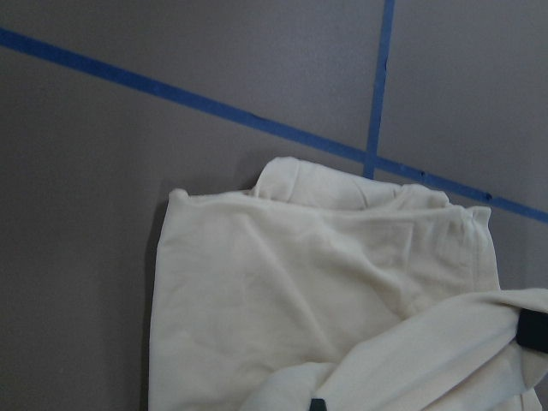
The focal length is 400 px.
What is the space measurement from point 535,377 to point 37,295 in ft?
1.05

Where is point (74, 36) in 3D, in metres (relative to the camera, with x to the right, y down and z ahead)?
(-0.121, -0.104, 0.240)

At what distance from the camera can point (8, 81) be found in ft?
0.74

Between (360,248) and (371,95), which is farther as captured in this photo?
(371,95)

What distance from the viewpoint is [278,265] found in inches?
10.21

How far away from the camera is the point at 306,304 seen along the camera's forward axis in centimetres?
26.6

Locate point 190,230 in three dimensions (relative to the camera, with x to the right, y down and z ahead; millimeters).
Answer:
(-51, 14, 243)

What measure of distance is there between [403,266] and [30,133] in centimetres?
26.3

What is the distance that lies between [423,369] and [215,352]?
124 millimetres

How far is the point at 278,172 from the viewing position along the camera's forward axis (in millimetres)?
265

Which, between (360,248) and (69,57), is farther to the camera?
(360,248)

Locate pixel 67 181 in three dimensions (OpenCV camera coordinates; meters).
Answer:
(-0.121, -0.016, 0.232)

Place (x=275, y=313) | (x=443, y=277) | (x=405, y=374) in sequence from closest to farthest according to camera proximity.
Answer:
(x=405, y=374), (x=275, y=313), (x=443, y=277)

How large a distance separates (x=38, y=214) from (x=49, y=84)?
0.252ft

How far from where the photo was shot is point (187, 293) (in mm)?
242

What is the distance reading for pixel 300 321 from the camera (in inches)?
10.36

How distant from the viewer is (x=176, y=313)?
0.24 m

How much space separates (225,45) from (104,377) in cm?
22.4

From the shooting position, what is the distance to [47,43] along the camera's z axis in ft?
0.77

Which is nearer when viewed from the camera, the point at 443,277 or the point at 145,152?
the point at 145,152

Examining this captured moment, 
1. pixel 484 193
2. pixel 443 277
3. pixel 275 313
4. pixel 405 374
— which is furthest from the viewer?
pixel 484 193

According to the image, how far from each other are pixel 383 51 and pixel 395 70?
0.02 metres

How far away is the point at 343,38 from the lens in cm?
31.5
